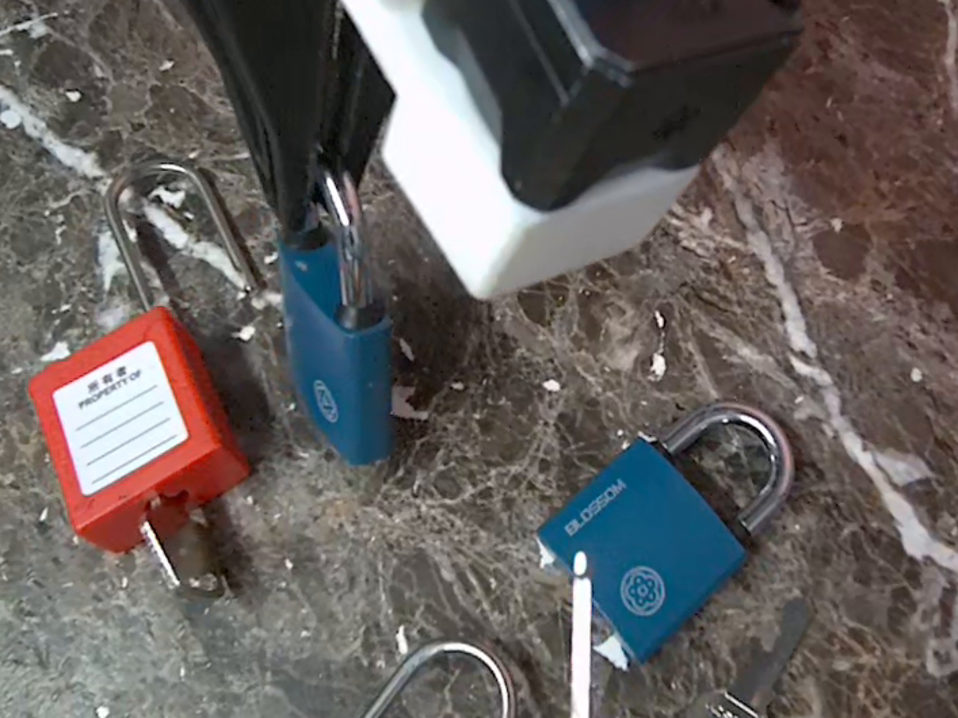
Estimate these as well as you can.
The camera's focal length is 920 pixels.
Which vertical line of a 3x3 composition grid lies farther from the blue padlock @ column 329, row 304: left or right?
Right.
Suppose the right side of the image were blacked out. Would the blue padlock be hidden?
No.
